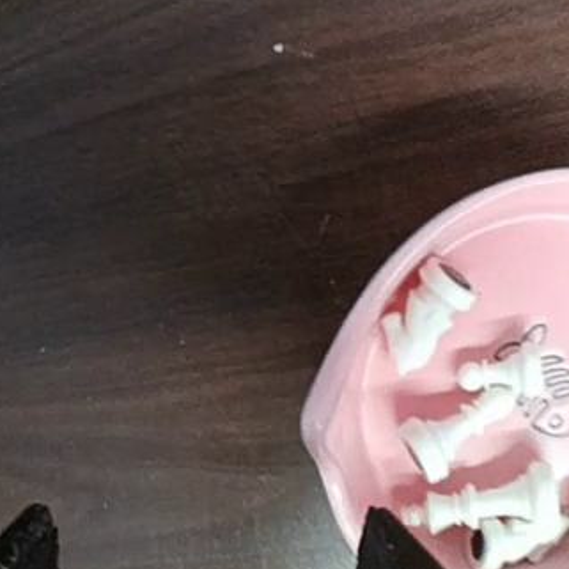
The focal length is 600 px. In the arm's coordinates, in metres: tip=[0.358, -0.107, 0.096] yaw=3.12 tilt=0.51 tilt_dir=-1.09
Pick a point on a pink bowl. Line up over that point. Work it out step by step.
Pink bowl: pixel (553, 249)
Spot straight below the gripper: (284, 401)
Gap right in the image ≈ 0.081 m
Gap up in the image ≈ 0.049 m
Image right, in the arm's axes = (cos(yaw), sin(yaw)) = (cos(3.12), sin(3.12)) = (-1.000, 0.022)
Image up, in the arm's axes = (-sin(yaw), cos(yaw)) = (-0.022, -1.000)
Move = gap right · image right + gap up · image up = 0.081 · (-1.000, 0.022) + 0.049 · (-0.022, -1.000) = (-0.082, -0.047) m
Goal = tip + move = (0.358, -0.107) + (-0.082, -0.047) = (0.276, -0.154) m
Distance to move = √((-0.082)² + (-0.047)²) = 0.095 m
Lined up already (within 0.02 m)? 0.095 ≥ 0.02, so no
